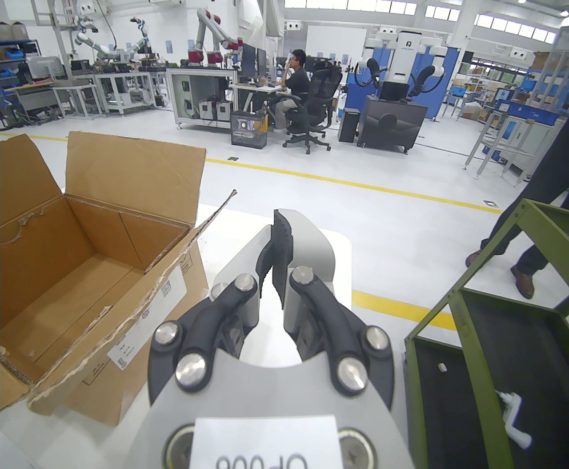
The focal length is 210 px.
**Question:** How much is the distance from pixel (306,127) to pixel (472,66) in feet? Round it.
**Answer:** 20ft.

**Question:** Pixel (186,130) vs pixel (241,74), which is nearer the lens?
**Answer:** Pixel (241,74).

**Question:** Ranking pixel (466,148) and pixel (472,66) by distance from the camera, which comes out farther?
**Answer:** Pixel (472,66).

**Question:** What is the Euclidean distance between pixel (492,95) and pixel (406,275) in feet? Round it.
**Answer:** 23ft.

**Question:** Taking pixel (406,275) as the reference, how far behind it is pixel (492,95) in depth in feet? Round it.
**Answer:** 12ft.

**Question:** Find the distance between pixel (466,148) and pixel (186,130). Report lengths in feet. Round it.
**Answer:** 16ft.

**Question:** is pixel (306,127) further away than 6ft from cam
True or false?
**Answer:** True.

